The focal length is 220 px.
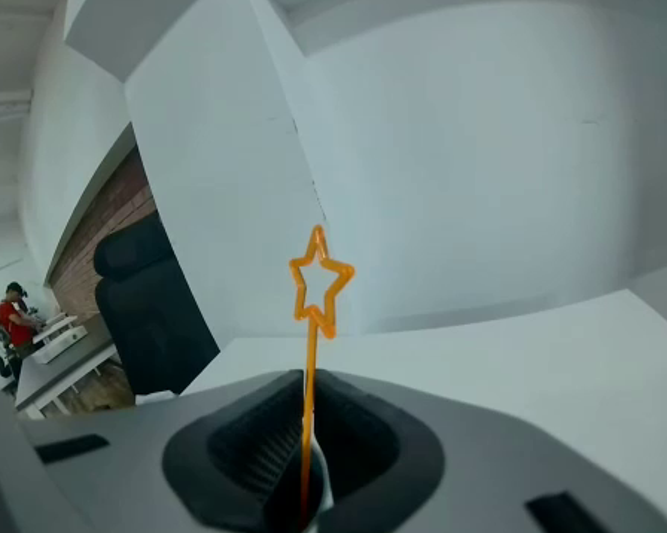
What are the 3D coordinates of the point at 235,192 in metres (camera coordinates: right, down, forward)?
(-0.170, -0.130, 0.359)

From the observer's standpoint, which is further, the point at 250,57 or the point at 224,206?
the point at 224,206

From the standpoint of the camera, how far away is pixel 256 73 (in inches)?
10.61

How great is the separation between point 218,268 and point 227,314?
121 millimetres

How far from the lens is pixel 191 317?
0.61 m

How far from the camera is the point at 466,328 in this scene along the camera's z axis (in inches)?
12.70

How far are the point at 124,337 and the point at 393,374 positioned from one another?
87.6 cm

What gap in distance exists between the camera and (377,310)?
57.4cm

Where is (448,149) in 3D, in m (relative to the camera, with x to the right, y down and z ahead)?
(0.238, -0.234, 0.404)

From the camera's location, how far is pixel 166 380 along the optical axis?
1.969 ft

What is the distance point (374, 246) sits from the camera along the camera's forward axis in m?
0.52

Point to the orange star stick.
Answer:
(310, 334)

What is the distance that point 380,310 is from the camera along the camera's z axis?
57.7 cm

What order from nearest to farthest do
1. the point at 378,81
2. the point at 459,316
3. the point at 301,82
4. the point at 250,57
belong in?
the point at 250,57
the point at 301,82
the point at 378,81
the point at 459,316

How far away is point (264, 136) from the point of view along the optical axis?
30.7cm

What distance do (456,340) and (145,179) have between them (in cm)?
107.1

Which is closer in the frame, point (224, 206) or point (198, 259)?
point (224, 206)

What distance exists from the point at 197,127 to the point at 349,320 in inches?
17.98
